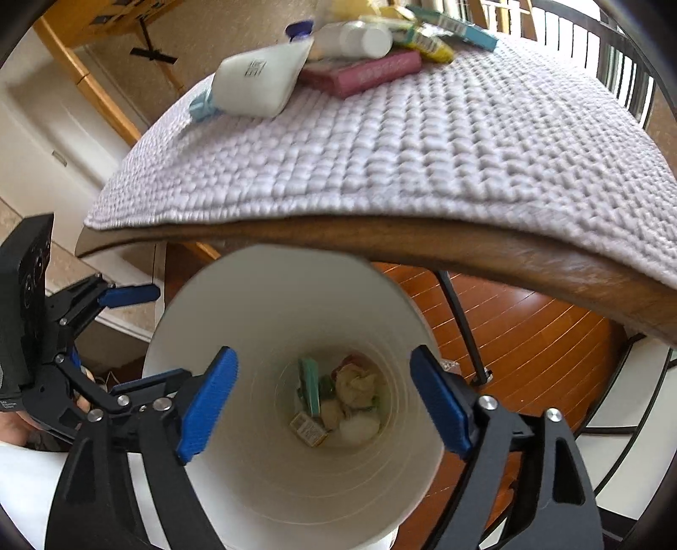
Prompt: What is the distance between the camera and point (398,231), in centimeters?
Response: About 10.1 centimeters

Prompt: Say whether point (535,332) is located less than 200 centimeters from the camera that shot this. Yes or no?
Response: Yes

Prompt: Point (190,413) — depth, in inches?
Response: About 2.6 inches

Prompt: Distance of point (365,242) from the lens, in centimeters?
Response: About 10.6 centimeters

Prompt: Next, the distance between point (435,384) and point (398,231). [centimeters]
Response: About 6.0 centimeters

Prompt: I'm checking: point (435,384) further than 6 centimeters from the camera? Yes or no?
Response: Yes

